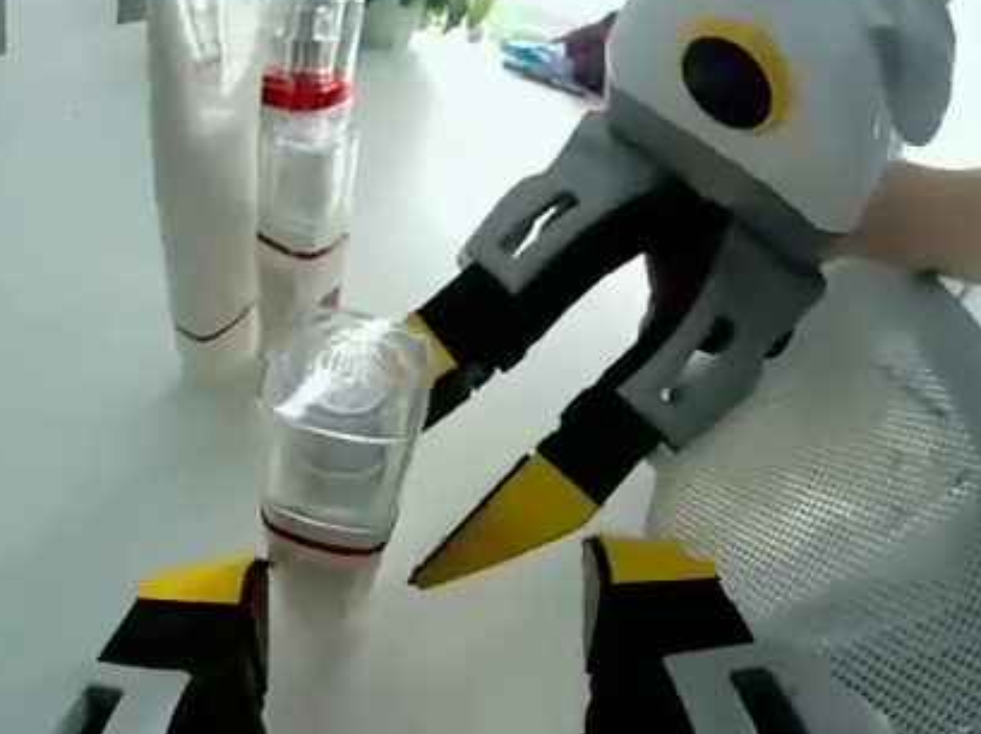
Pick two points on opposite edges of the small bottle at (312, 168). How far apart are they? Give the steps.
Real span ≈ 3.2 cm
Edge pixels: (260, 166), (354, 170)
Span in pixels = √((354 − 260)² + (170 − 166)²) = 94 px
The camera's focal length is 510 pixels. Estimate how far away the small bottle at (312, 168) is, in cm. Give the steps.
Distance = focal length × real span ÷ span in pixels = 510 × 3.2 ÷ 94 = 17.4 cm
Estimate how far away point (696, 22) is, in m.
0.081
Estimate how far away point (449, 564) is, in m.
0.110
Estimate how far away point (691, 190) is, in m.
0.124
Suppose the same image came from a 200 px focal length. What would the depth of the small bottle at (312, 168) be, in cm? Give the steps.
Distance = focal length × real span ÷ span in pixels = 200 × 3.2 ÷ 94 = 6.8 cm
